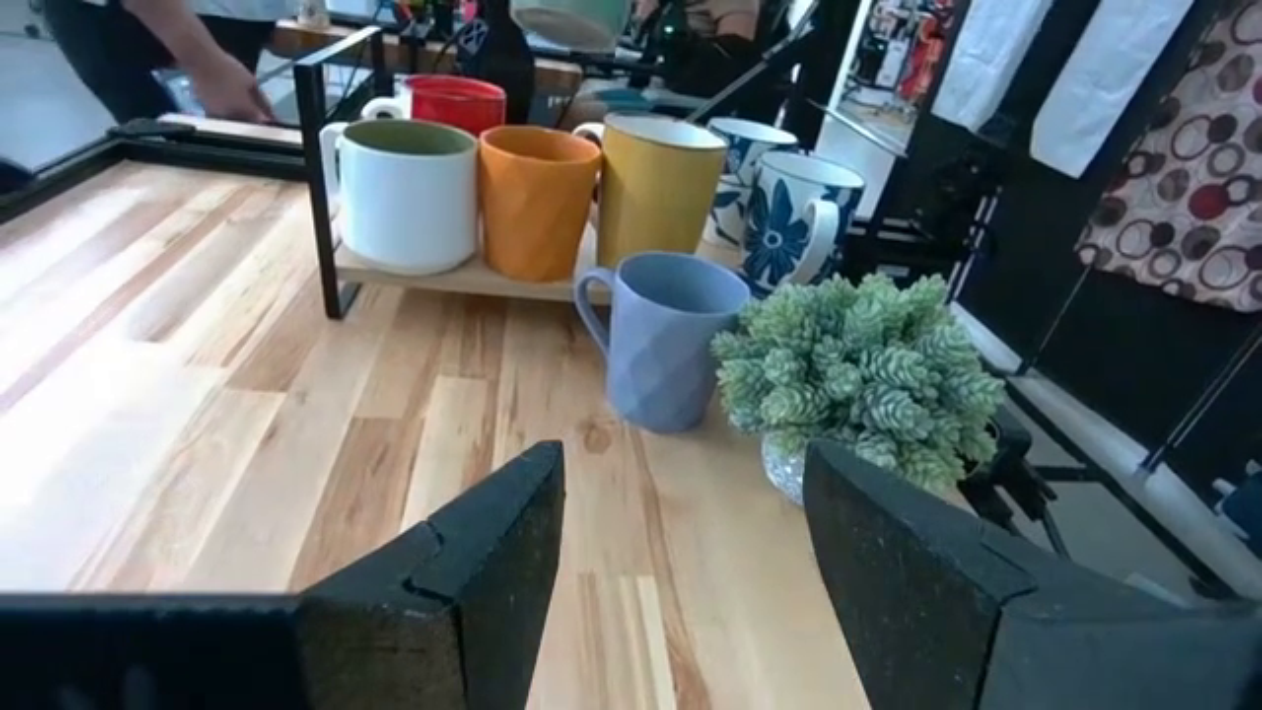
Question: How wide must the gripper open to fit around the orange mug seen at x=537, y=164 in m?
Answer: Approx. 0.081 m.

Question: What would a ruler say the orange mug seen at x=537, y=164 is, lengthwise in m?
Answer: Approx. 0.123 m.

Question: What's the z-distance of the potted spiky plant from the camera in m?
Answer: Approx. 0.338 m.

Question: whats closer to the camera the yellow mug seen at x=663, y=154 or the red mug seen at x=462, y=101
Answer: The yellow mug.

